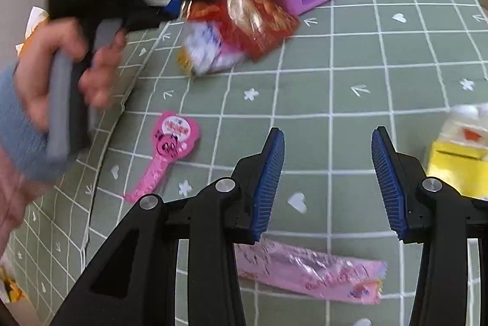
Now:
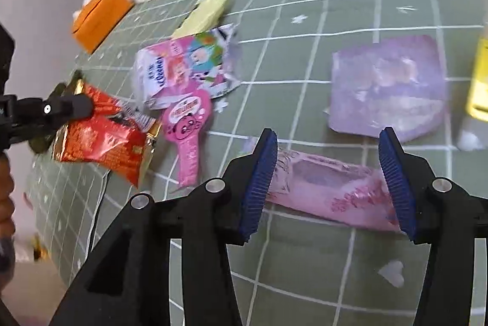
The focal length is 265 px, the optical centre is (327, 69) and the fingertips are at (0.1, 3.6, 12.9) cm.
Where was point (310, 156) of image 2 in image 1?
[284, 246]
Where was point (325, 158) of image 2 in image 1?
[297, 248]
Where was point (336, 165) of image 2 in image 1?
[307, 254]
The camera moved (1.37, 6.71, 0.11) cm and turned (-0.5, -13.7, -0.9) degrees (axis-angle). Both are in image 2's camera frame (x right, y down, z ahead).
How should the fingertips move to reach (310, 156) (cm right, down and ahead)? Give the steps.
Match in image 1: (284, 246)
Lens distortion: too large to triangulate
Depth by eye ≈ 14.7 cm
Right of the camera ≈ -1.0 cm
Down from the camera ≈ 5.0 cm
Offset = (right, down, depth) − fingertips = (-1.0, 5.0, 14.7) − (0.1, 3.6, 12.9) = (-1.1, 1.4, 1.8) cm
Is that point where the fingertips would close? maybe
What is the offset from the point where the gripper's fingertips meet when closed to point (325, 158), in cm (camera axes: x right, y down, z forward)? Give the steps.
Match in image 1: (297, 248)
Lens distortion: too large to triangulate
Depth by eye ≈ 14.5 cm
Right of the camera = (x − centre x) × depth ÷ focal length = (325 − 327) × 14.5 ÷ 265 = -0.1 cm
Down from the camera = (y − centre y) × depth ÷ focal length = (158 − 69) × 14.5 ÷ 265 = 4.9 cm
Offset = (right, down, depth) − fingertips = (-0.1, 4.9, 14.5) − (0.1, 3.6, 12.9) = (-0.2, 1.3, 1.6) cm
Is that point where the fingertips would close? maybe
